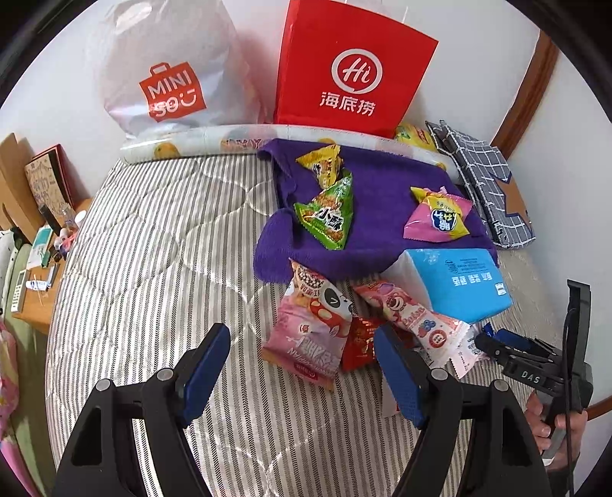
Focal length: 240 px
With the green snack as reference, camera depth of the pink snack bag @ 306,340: closer.
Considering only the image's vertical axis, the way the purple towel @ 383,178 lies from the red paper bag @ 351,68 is down.
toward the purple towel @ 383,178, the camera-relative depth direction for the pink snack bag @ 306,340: farther
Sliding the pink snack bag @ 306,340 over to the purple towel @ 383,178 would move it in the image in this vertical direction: up.
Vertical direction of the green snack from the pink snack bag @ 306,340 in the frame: up
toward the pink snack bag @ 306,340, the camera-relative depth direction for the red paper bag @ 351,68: closer
